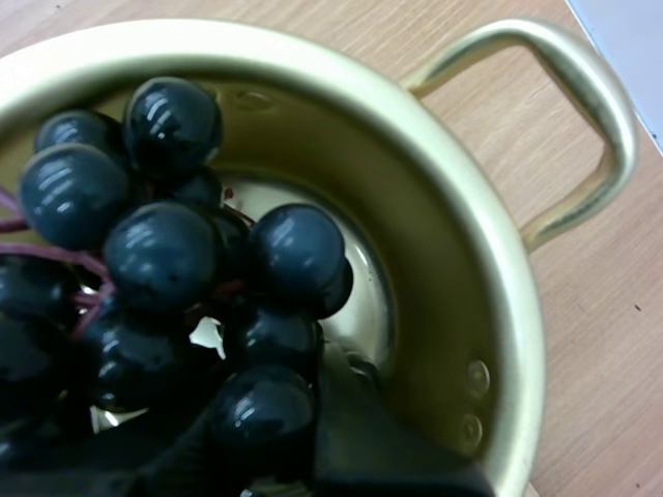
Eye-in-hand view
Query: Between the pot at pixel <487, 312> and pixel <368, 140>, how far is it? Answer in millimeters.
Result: 54mm
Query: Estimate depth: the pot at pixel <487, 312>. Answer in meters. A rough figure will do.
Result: 0.10m
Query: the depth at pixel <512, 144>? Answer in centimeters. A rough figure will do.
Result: 18cm
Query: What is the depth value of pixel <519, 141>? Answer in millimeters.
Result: 178mm
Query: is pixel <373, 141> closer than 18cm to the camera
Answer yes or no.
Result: yes
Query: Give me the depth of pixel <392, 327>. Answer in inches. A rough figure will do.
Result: 6in
